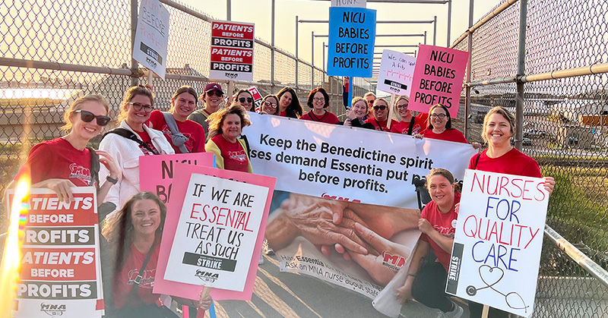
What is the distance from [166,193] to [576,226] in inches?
141

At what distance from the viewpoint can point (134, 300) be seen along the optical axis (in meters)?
3.12

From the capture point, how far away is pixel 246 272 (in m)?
2.77

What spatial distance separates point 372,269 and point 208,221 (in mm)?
2035

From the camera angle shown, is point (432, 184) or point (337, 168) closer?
point (432, 184)

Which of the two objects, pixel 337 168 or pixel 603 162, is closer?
pixel 603 162

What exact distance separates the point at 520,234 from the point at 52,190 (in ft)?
8.75

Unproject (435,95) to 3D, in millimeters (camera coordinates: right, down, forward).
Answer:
(1594, -776, 5996)

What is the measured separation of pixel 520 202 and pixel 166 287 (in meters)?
2.16

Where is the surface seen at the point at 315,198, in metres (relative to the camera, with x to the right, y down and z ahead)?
(0.11, 0.37, 4.65)

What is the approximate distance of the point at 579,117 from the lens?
131 inches

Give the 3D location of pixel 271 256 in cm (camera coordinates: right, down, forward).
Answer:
(-38, 116, 584)

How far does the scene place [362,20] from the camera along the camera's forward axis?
7949 millimetres

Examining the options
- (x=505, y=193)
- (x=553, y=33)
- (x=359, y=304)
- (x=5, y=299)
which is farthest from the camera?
(x=359, y=304)

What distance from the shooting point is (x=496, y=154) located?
343cm

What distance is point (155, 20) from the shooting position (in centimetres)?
459

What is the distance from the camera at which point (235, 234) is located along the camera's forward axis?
9.11 ft

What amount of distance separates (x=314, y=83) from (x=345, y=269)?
17.8 metres

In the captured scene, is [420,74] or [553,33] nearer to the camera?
[553,33]

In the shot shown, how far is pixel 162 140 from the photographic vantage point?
12.4ft

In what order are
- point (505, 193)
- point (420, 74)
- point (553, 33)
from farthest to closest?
point (420, 74), point (553, 33), point (505, 193)

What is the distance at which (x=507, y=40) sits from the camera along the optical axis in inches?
203

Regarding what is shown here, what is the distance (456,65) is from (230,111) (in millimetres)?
3040
